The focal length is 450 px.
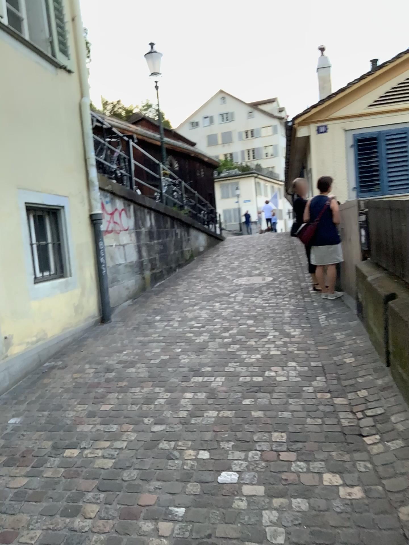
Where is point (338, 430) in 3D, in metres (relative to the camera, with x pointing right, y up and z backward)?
(0.81, -0.98, -2.71)

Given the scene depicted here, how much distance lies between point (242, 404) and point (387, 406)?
3.12 ft

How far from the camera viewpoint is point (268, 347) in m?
4.39

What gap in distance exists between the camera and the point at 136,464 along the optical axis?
2.53m

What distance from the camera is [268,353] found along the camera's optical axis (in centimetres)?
421

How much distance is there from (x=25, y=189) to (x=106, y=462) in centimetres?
289

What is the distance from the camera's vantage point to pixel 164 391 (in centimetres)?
351

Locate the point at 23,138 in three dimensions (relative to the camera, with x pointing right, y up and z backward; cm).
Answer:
(-178, 126, -446)

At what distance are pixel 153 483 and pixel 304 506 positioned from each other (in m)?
0.77

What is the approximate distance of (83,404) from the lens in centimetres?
338

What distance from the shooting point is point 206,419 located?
3.00 m

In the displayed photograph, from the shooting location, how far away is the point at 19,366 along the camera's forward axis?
409 cm

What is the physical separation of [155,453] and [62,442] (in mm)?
645

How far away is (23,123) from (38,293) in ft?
5.57

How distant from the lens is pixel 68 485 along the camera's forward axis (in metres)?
2.37

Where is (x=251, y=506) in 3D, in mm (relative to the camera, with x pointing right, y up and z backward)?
(222, -1117, -2102)

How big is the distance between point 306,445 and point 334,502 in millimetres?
509

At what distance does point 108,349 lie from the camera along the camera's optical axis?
473 centimetres
